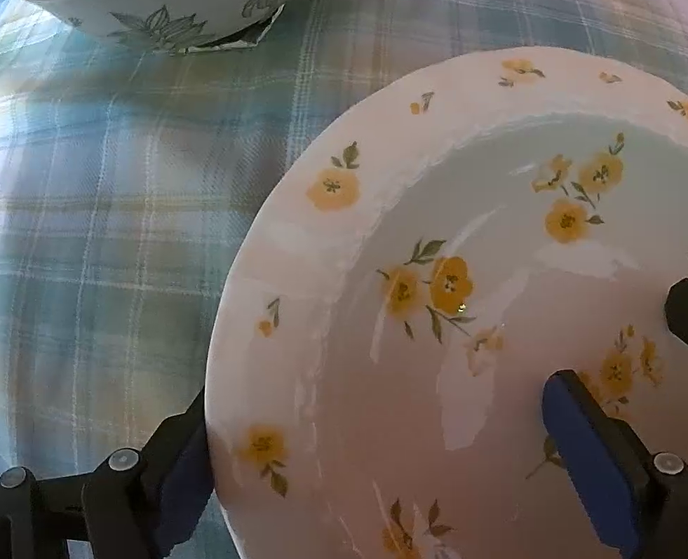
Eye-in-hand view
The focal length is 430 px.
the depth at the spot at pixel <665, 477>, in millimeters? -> 59 millimeters
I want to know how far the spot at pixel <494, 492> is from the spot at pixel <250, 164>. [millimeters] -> 123 millimeters
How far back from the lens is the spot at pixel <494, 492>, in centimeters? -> 10.4 centimeters
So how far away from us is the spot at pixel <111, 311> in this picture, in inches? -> 5.0 inches
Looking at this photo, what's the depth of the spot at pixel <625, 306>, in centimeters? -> 11.3 centimeters
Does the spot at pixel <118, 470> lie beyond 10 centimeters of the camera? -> no
